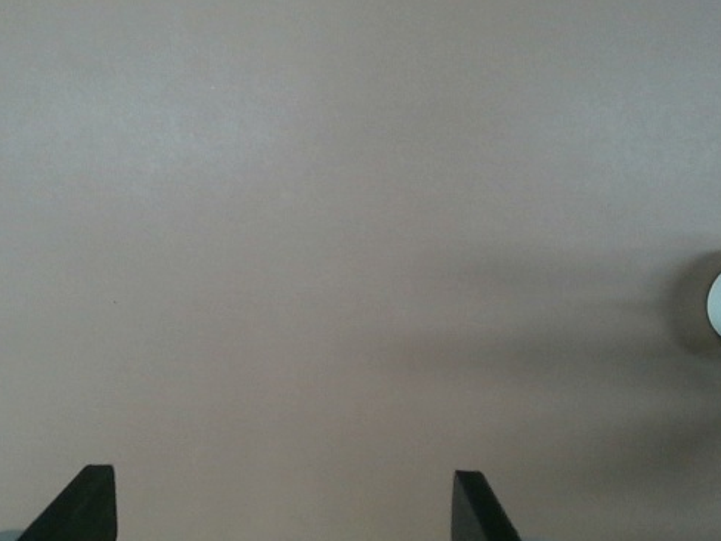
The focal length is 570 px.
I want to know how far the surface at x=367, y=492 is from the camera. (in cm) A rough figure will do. Somewhere near 66 cm.
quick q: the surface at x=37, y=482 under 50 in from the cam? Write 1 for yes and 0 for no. 1
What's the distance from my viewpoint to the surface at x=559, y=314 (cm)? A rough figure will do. The surface at x=559, y=314 sits about 64 cm away.
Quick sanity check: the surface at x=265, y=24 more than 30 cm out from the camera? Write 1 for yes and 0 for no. 1
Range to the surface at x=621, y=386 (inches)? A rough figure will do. I'd estimate 26 in.
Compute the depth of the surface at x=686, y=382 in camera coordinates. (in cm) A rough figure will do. Looks like 66 cm.
